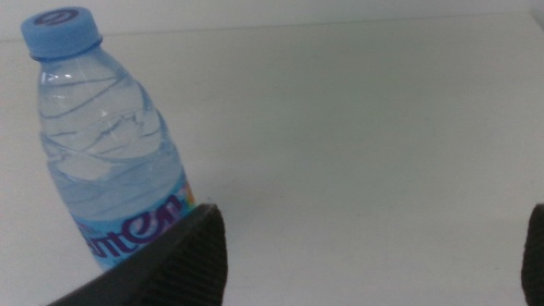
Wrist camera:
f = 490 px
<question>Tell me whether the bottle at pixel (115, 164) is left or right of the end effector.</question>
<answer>left</answer>
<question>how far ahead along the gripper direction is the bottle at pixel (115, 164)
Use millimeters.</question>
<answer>125mm</answer>
